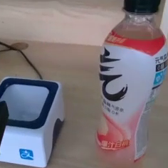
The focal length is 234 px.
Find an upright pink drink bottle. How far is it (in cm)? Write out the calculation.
Location: (133, 82)
Edges: (100, 70), (164, 76)
Apparent size = sqrt((164 - 100)^2 + (76 - 70)^2) = 64 px
Actual size ≈ 6.0 cm
Depth = focal length * actual size / apparent size = 234 * 6.0 / 64 = 21.9 cm
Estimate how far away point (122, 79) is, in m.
0.210
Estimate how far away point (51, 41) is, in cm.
61.1
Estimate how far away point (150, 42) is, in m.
0.195
